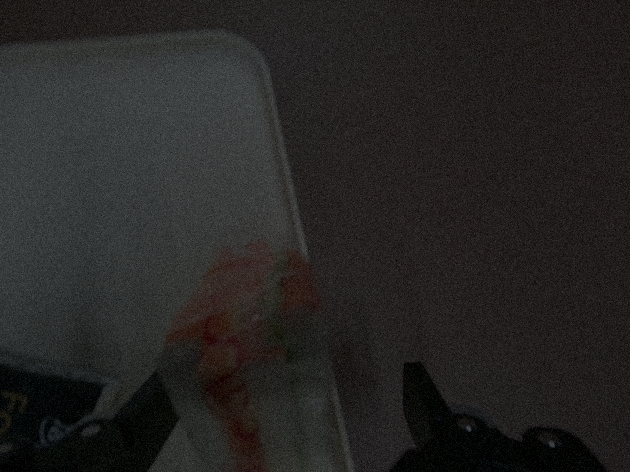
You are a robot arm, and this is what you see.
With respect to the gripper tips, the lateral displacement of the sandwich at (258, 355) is 0.01 meters to the left.
